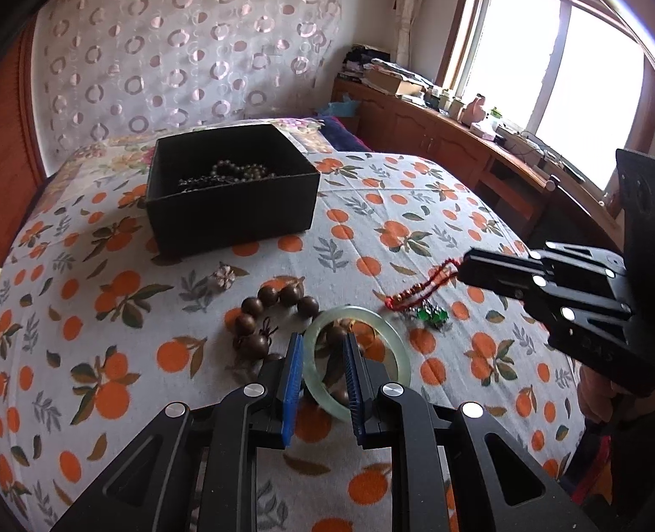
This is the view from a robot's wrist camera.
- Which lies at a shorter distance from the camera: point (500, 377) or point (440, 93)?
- It's point (500, 377).
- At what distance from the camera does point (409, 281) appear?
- 0.7 feet.
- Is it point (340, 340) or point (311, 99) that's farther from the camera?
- That's point (311, 99).
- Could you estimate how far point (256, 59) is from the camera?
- Point (256, 59) sits about 4.7 feet away.
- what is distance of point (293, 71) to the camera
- Point (293, 71) sits about 5.3 feet away.
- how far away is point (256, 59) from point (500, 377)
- Best guess: 7.1 feet.
